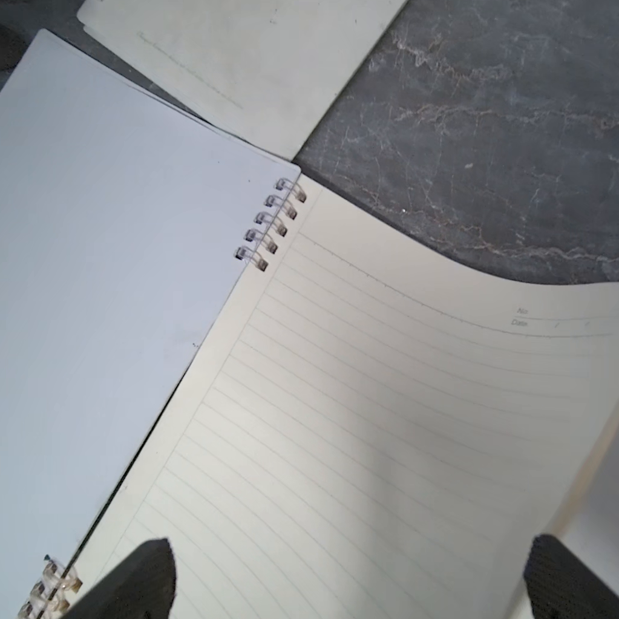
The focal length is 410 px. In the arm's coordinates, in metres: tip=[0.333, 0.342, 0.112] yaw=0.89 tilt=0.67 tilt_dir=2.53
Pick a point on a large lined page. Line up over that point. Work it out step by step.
Large lined page: at (371, 440)
Where the gripper would land: (360, 506)
Offset right in the image: about 0.004 m
Offset up in the image: about 0.028 m
Image right, in the arm's axes = (cos(yaw), sin(yaw)) = (cos(0.89), sin(0.89)) = (0.629, 0.777)
Image up, in the arm's axes = (-sin(yaw), cos(yaw)) = (-0.777, 0.629)
Move = offset right * image right + offset up * image up = 0.004 * (0.629, 0.777) + 0.028 * (-0.777, 0.629) = (-0.019, 0.021) m
New position = tip + move = (0.333, 0.342) + (-0.019, 0.021) = (0.314, 0.363) m
Distance to move = sqrt((-0.019)^2 + 0.021^2) = 0.028 m
Already lined up (within 0.02 m)? 0.028 >= 0.02, so no
